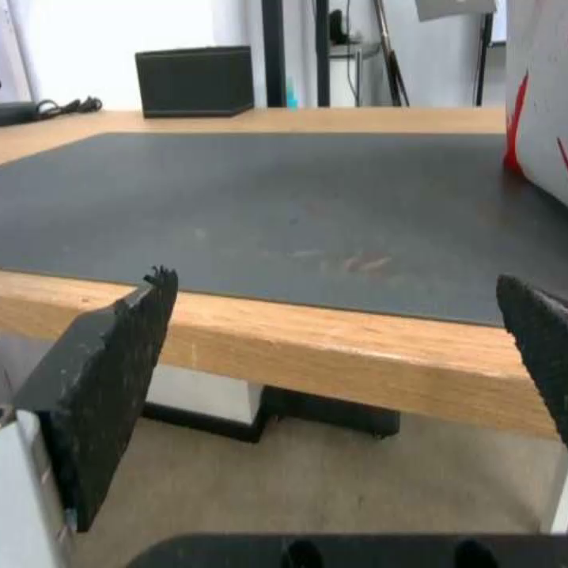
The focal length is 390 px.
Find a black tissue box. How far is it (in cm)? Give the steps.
Location: (199, 82)
Edge pixels: (139, 85), (252, 80)
Apparent size = √((252 − 139)² + (85 − 80)²) = 113 px
Actual size ≈ 22.8 cm
Depth = focal length × actual size / apparent size = 390 × 22.8 / 113 = 78.7 cm
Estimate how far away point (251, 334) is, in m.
0.193
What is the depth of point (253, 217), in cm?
31.6
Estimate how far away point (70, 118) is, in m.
0.867
